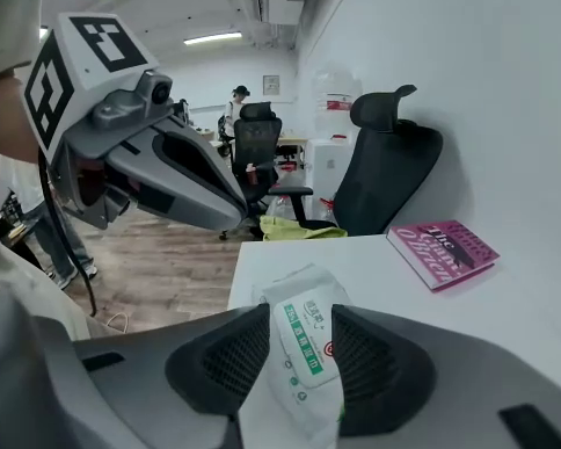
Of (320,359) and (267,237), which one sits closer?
(320,359)

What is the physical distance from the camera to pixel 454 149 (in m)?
0.361

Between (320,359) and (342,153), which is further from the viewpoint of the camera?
(342,153)

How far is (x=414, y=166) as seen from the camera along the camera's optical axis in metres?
0.427

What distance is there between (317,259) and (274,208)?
3.322ft

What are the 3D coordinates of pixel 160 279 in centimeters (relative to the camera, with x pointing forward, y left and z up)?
(131.8, 101.9, -45.5)

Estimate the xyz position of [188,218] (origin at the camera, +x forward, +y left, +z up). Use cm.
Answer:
(12.3, 6.8, 0.4)

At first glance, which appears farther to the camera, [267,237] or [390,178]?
[267,237]

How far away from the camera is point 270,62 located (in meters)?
4.014

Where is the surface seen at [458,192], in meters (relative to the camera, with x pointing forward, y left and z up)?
(0.370, -0.533, 0.099)

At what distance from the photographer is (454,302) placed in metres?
0.202

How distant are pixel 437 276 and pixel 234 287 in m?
0.345

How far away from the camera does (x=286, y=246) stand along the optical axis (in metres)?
0.369

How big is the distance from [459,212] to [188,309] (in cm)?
151.4

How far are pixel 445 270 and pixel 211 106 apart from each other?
6316 millimetres

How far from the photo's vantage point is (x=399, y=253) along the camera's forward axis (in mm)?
319

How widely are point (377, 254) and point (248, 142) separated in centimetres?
166.9

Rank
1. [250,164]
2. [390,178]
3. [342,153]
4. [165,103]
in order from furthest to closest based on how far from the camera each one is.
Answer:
[250,164]
[342,153]
[390,178]
[165,103]

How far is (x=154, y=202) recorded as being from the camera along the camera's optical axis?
0.106 m

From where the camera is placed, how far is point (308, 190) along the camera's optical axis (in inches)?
38.71

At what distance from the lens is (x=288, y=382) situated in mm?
138

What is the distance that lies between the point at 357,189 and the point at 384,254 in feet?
1.711

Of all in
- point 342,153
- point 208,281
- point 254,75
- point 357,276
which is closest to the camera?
point 357,276
